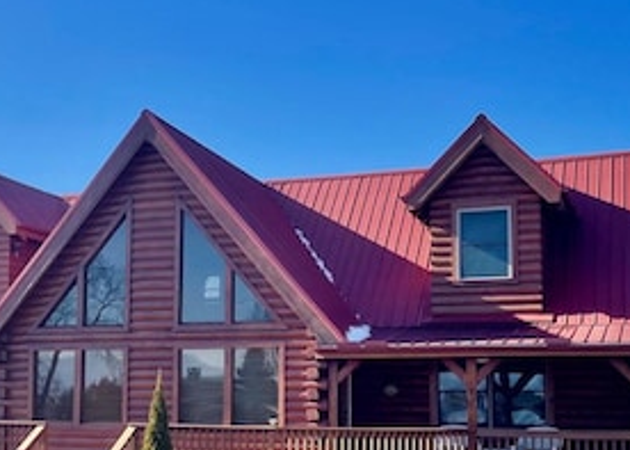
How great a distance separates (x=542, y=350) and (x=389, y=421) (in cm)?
399

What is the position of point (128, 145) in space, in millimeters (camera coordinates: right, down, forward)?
(-3393, -1458, 18037)

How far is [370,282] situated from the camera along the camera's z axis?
20.1 meters

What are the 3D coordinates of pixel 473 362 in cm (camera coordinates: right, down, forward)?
(246, 216, 1589)

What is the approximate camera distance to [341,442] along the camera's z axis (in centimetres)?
1555

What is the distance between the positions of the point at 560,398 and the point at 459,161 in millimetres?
4586

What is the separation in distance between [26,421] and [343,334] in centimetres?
600

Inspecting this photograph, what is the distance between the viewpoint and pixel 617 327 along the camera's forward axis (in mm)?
16966

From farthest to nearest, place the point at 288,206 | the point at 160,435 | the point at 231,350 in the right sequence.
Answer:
1. the point at 288,206
2. the point at 231,350
3. the point at 160,435

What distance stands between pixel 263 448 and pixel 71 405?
406cm

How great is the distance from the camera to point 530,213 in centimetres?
1883

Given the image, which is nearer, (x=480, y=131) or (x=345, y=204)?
(x=480, y=131)

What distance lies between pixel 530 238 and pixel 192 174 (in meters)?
6.25

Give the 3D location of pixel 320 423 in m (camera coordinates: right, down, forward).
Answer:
(0.10, 3.37, 16.78)

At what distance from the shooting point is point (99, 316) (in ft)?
59.0

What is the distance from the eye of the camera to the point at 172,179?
18036 mm

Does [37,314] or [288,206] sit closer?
[37,314]

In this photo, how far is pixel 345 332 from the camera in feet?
55.1

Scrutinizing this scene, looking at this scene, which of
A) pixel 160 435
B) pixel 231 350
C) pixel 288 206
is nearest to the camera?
pixel 160 435

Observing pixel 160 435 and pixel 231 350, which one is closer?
pixel 160 435

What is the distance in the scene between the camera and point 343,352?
1621 cm

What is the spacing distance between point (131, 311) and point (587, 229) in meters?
9.23

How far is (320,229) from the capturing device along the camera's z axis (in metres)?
21.8
